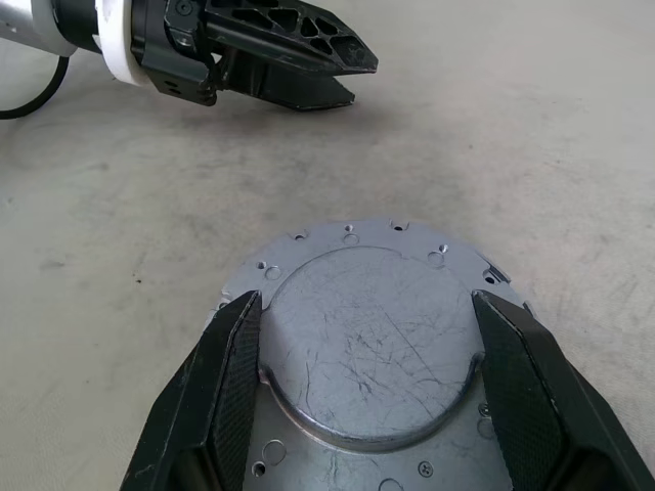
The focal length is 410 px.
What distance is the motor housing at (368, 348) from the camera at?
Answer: 10 cm
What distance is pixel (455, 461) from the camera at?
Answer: 8 cm
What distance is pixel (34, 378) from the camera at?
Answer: 13 cm
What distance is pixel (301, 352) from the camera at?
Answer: 10 cm
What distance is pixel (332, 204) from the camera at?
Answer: 18 cm
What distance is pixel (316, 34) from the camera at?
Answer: 16 cm
